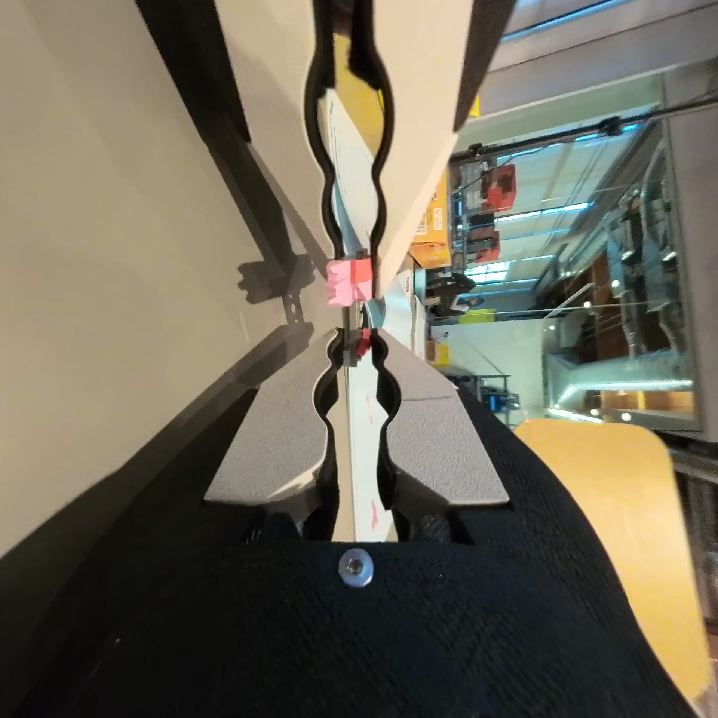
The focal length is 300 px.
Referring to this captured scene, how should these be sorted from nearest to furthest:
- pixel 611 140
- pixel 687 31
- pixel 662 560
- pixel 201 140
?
pixel 201 140 → pixel 662 560 → pixel 687 31 → pixel 611 140

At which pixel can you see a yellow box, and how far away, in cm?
(433,241), 40.9 cm

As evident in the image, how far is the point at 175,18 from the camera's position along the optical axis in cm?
9.3

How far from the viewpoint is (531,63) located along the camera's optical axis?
2639 millimetres

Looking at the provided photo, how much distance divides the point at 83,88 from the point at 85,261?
40 mm

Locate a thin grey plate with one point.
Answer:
(351, 349)

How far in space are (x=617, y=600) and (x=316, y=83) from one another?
5.60 inches

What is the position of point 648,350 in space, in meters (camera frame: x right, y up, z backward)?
(3.444, 0.100, -3.582)

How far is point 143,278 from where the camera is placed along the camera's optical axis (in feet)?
0.267

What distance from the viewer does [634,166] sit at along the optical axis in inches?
144.32

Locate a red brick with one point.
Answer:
[361, 278]

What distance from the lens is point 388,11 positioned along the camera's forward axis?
2.98 inches

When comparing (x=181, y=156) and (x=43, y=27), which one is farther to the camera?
(x=181, y=156)

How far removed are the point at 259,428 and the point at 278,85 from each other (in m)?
0.097

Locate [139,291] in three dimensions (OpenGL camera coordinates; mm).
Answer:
(-59, 18, -80)

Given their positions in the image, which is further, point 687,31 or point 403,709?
point 687,31

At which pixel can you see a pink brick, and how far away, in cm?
(338, 285), 10.2 cm

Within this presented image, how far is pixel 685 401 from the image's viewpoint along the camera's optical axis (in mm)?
3274

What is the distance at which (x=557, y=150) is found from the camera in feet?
12.205

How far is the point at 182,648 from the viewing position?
42 mm

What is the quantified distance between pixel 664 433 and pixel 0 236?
4.218 metres
